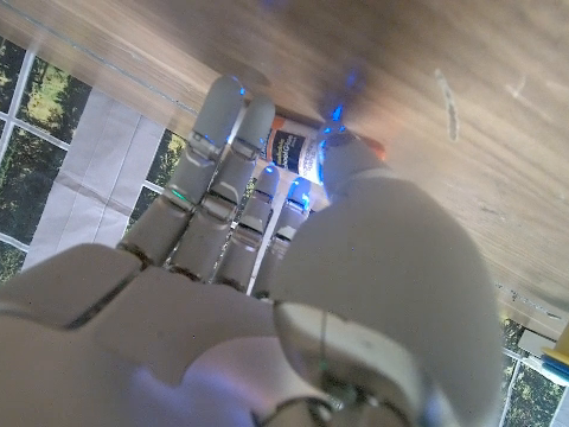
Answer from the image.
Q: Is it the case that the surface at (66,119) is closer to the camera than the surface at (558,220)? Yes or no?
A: no
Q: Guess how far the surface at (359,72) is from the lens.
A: 10.2 centimeters
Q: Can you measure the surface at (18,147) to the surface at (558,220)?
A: 75.4 centimeters
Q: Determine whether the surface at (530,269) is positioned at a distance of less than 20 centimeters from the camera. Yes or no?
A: no
